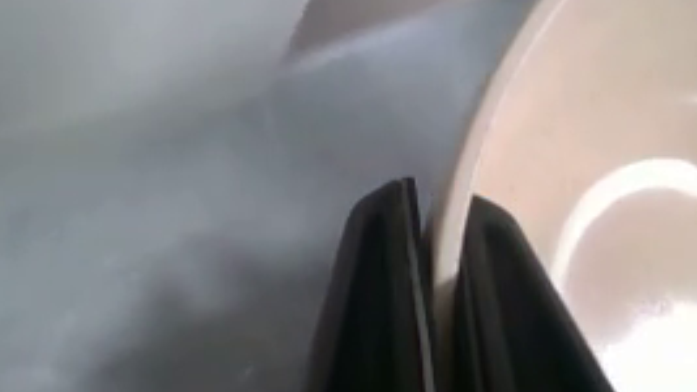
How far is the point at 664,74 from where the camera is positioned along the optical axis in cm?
15.5

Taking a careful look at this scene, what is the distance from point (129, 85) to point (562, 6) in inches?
18.37

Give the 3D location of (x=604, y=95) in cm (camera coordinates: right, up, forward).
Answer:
(4.6, 1.8, 15.2)

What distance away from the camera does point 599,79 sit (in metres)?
0.15

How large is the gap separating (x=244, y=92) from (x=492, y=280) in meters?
0.59

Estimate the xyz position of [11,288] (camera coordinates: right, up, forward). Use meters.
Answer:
(-0.276, -0.077, 0.700)

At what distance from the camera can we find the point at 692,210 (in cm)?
16.9

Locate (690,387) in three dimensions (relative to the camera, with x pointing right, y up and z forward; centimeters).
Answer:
(6.9, -3.8, 16.6)

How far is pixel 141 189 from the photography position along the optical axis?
738 millimetres

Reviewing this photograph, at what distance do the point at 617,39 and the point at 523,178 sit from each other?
2.7cm

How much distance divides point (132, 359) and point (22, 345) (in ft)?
0.29

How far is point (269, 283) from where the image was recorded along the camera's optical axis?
755 mm

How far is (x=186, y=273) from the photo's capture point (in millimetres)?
738

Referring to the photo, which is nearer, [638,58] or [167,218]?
[638,58]

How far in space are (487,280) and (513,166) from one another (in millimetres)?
49

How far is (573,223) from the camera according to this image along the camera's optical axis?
16.3 cm

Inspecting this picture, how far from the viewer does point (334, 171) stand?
782 mm

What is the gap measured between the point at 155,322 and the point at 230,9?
32.8 cm

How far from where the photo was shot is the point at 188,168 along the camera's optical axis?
0.75 m

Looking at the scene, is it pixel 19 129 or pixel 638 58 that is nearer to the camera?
pixel 638 58
